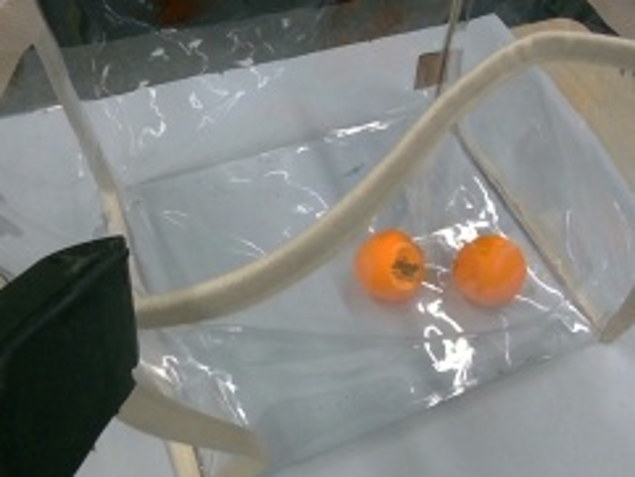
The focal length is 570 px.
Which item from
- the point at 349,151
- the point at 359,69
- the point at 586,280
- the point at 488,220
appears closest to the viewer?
the point at 586,280

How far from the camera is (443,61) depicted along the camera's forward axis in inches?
15.02

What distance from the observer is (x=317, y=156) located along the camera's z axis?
0.393m

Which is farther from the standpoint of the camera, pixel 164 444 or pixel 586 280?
pixel 586 280

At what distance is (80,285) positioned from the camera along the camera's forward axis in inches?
2.92

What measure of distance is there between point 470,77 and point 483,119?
27.2 cm

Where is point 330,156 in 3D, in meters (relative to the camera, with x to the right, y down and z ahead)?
(0.010, -0.056, 0.393)

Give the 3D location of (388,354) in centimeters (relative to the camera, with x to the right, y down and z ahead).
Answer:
(4.0, 6.4, 31.6)

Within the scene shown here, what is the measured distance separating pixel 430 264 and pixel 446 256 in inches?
0.47

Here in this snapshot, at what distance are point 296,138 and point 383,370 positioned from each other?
6.90 inches

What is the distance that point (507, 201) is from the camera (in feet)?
1.224

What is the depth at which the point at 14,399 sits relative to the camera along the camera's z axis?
0.062 metres

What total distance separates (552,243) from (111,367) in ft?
1.072

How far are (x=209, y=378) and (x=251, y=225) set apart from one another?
0.326 ft

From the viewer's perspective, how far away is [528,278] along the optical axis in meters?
0.343

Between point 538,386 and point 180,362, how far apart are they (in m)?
0.195

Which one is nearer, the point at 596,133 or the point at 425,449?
the point at 425,449

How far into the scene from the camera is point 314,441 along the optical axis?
0.290 meters

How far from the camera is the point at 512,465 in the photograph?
0.931ft

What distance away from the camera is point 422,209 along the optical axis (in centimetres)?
37.2

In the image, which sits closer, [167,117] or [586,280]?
[586,280]

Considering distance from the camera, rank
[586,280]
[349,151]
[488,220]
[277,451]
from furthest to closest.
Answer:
[349,151]
[488,220]
[586,280]
[277,451]

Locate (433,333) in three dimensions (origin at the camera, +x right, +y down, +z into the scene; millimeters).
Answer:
(66, 54, 323)
